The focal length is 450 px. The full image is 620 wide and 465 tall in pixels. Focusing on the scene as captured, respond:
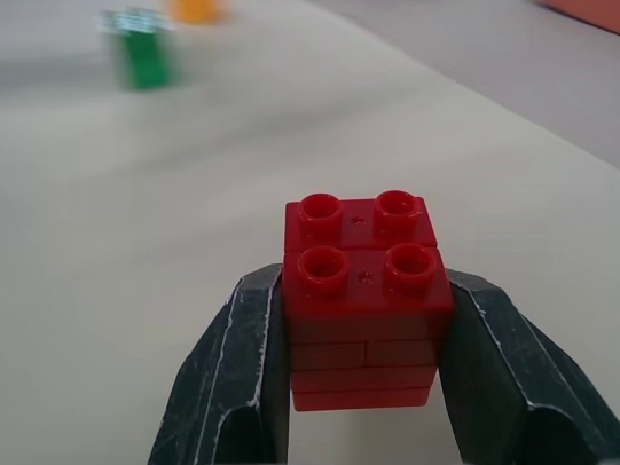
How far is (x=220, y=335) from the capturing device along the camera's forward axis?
2.70 inches

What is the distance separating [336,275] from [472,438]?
3.3cm

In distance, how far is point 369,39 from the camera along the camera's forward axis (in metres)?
0.345

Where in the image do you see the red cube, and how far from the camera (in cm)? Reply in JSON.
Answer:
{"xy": [363, 299], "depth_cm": 7.8}

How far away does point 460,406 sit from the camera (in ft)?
0.248

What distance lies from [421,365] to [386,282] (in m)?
0.021

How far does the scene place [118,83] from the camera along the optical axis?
0.297m

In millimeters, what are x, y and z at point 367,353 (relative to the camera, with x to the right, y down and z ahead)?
(11, 23, 85)

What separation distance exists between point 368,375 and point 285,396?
22 millimetres

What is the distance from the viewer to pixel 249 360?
6.3cm

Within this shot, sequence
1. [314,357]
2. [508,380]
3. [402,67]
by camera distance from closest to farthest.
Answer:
[508,380], [314,357], [402,67]

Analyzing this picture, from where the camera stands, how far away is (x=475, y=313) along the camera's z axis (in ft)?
0.236

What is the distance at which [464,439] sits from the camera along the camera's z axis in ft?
0.241

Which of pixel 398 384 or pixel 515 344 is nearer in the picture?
pixel 515 344

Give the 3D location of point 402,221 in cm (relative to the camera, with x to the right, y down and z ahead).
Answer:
(1.8, -0.2, 8.6)

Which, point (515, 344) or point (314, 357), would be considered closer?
point (515, 344)

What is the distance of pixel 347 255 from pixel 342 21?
34.0cm

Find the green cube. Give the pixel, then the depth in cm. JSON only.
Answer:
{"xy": [142, 54], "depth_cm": 27.5}

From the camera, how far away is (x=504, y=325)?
0.068m
